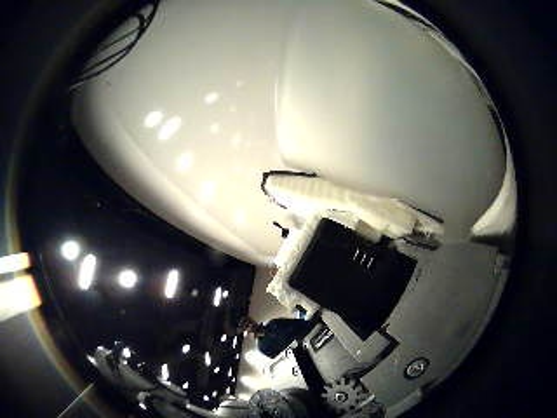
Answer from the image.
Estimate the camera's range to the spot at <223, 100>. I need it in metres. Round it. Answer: About 0.43 m.
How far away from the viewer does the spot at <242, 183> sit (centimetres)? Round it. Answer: 88 cm, roughly.
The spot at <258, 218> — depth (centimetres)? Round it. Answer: Approximately 128 cm.
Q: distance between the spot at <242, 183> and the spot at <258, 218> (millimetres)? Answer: They're about 484 mm apart.
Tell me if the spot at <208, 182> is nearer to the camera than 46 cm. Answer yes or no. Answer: no
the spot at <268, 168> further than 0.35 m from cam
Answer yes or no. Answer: yes
